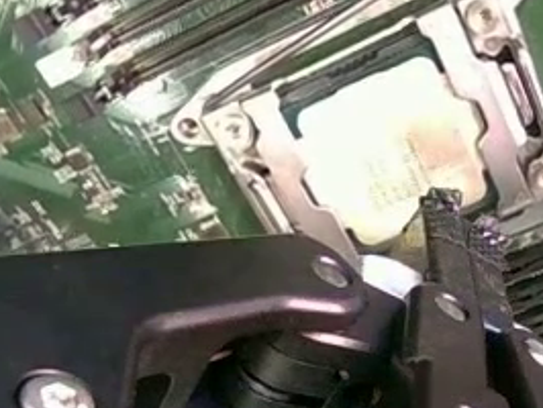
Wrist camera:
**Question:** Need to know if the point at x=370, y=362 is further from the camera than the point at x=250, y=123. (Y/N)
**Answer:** N.

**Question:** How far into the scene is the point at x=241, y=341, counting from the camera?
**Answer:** The depth is 10.7 centimetres.

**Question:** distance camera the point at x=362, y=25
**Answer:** The point at x=362, y=25 sits about 20.7 centimetres away.

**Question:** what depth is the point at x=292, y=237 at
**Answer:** It's 11.8 centimetres away.

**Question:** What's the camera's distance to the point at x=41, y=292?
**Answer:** The point at x=41, y=292 sits about 8.5 centimetres away.

